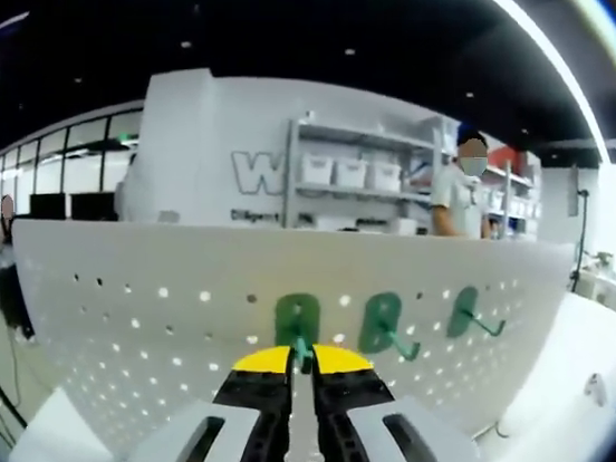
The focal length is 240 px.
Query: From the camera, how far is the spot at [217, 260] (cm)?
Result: 11.5 centimetres.
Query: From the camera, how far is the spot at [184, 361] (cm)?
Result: 12.1 centimetres.
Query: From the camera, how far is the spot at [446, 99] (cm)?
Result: 242.5 centimetres.
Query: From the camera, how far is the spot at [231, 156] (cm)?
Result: 240.3 centimetres.
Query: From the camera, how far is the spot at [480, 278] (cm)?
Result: 14.6 centimetres.
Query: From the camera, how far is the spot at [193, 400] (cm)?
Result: 12.7 centimetres.
